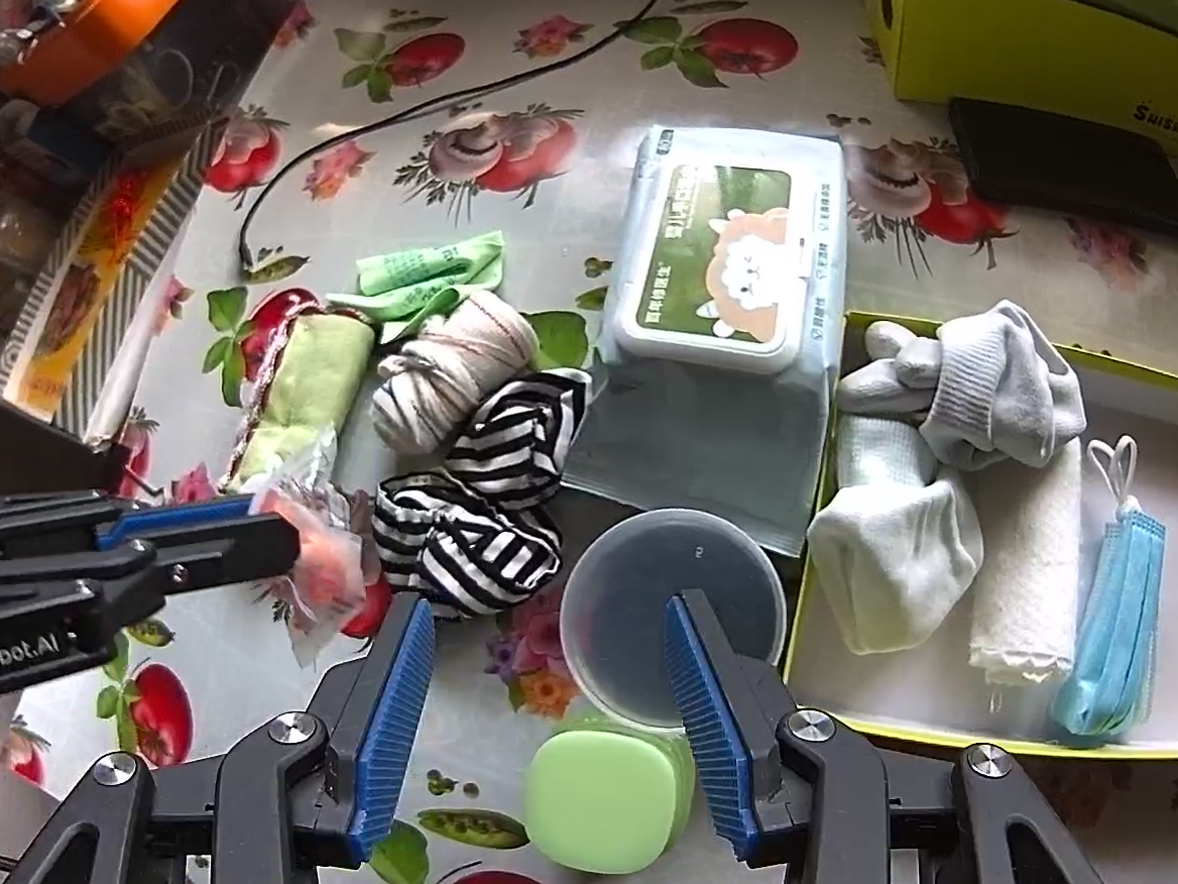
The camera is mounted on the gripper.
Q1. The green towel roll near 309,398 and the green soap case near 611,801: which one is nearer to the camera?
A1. green soap case

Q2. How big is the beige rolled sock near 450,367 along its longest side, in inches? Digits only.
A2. 3.2

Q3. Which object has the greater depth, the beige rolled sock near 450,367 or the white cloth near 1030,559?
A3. beige rolled sock

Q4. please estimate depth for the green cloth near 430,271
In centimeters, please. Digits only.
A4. 31.2

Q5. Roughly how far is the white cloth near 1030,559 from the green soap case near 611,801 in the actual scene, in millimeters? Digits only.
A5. 169

